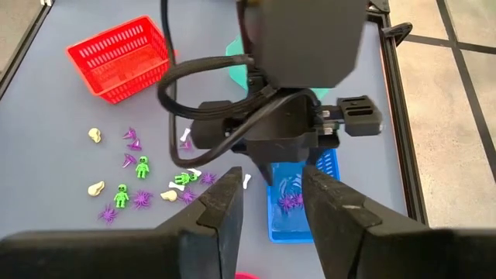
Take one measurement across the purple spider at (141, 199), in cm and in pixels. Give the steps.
Real size ≈ 2.8 cm
Endpoints: (139, 208), (144, 190)
Size in pixels = √((144 - 139)² + (208 - 190)²) = 19 px
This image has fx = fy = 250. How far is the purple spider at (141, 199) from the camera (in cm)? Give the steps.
Depth = focal length × real size / size in pixels = 250 × 2.8 / 19 = 36.8 cm
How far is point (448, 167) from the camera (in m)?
1.42
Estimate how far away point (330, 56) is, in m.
0.14
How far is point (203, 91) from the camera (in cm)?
48.1
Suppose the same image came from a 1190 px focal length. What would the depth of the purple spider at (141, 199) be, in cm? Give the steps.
Depth = focal length × real size / size in pixels = 1190 × 2.8 / 19 = 175.4 cm
